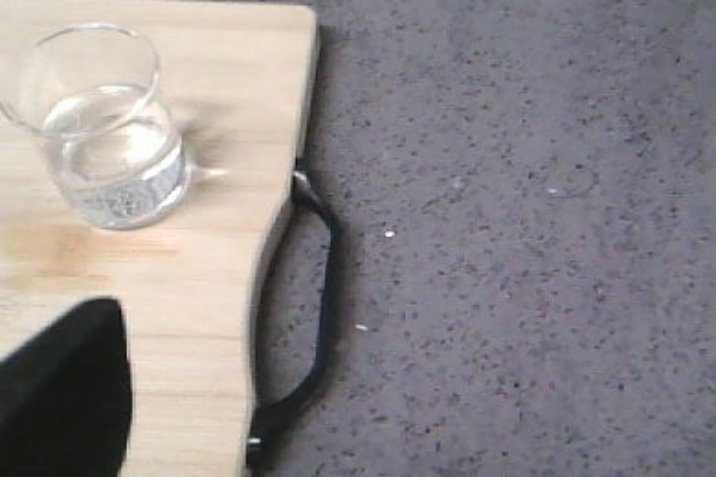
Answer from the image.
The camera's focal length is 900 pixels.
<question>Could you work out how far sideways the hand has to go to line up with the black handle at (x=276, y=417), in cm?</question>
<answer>Just about 5 centimeters left.</answer>
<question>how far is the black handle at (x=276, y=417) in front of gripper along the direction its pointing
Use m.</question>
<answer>It's 0.14 meters.</answer>
